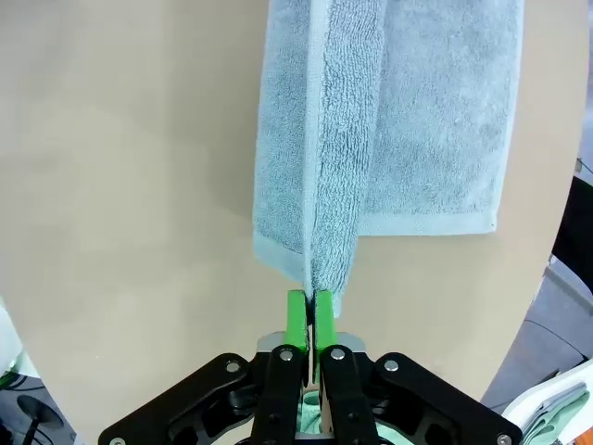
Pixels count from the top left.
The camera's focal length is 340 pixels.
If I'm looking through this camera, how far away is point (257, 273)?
approx. 0.264m
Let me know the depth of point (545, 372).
approx. 2.049m
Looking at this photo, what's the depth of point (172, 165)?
approx. 0.221m
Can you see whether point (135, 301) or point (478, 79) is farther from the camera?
point (135, 301)
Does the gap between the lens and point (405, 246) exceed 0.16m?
yes
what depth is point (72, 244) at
approx. 0.232m
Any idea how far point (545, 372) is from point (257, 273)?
approx. 2.950m
